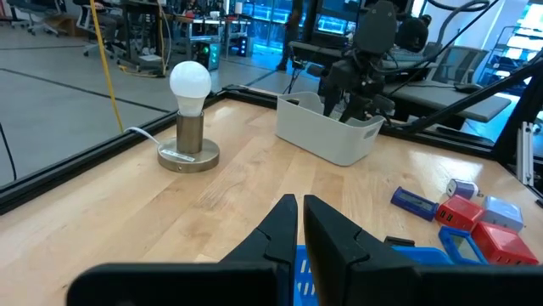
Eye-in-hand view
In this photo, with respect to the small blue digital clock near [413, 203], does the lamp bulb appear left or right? left
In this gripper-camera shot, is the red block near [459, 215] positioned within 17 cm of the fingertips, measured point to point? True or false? False
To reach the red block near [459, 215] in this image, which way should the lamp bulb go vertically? down
